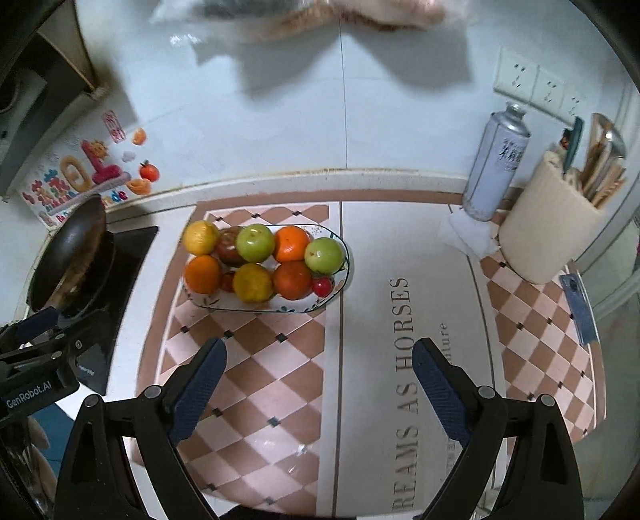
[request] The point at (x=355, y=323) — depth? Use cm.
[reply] 33.8 centimetres
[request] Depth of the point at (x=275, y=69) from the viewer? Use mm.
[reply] 282 millimetres
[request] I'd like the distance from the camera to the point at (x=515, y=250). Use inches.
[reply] 13.1 inches
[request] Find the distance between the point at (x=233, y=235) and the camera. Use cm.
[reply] 36.2 centimetres
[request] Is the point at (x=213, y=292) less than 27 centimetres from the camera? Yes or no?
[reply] No
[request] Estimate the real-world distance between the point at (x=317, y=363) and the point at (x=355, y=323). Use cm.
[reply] 7.7 centimetres
